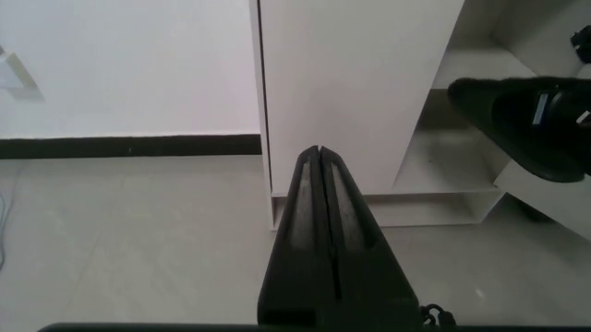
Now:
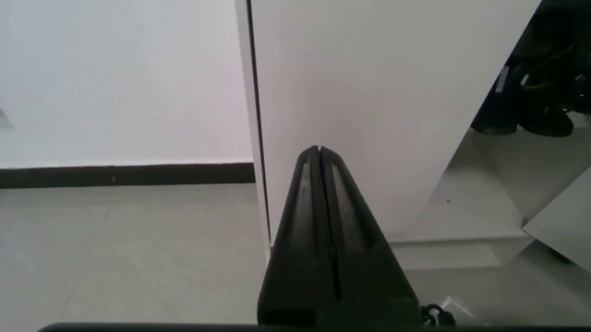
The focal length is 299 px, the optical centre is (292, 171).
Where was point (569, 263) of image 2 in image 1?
[540, 221]
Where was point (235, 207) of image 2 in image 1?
[239, 173]
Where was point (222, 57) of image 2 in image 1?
[230, 34]
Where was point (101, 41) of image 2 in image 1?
[126, 19]
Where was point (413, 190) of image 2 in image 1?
[392, 138]
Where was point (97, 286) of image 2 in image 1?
[118, 239]
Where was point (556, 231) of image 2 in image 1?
[519, 180]
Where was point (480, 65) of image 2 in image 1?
[436, 21]
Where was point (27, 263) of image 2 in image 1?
[55, 221]
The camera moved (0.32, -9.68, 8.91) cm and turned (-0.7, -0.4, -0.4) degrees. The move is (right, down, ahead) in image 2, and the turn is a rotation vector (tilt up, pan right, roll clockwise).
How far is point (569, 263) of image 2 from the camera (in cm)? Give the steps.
Same point in image 1: (540, 221)
Lens distortion: too large to triangulate
Depth ~ 72.3 cm
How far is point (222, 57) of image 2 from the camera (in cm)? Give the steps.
Same point in image 1: (230, 34)
Lens distortion: small
Without the rotation = (230, 34) rotated by (0.7, 0.4, 0.4) degrees = (233, 29)
Disparity in y = 29 - 57 = -28 px
Pixels from centre = 29 - 171 = -142 px
Depth = (focal length * move down - pixels from centre * move ahead) / disparity = (299 * (-9.68) - (-142) * 8.91) / (-28) = (-2894.32 - (-1265.22)) / (-28) = -1629.1 / (-28) = 58.2 cm
